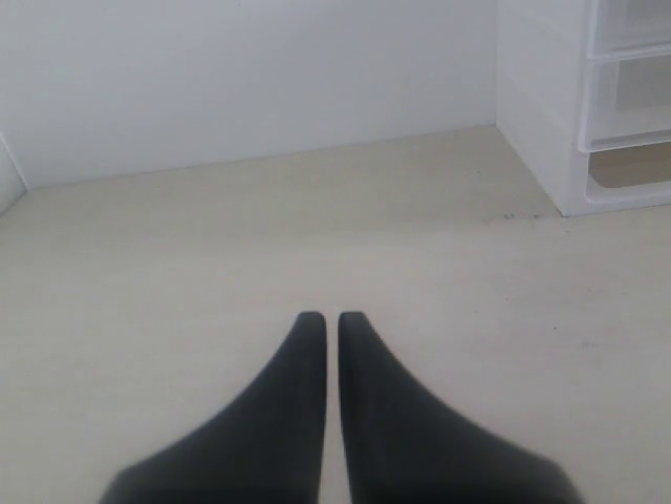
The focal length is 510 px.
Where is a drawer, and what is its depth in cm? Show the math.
Pixel: (627, 93)
Edge pixels: (624, 59), (624, 146)
Apparent span = 146 − 59 = 87 px
True span ≈ 6.9 cm
Distance = focal length × true span ÷ apparent span = 510 × 6.9 ÷ 87 = 40.4 cm
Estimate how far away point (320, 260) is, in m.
0.422
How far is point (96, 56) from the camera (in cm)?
56.1
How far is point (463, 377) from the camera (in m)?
0.303
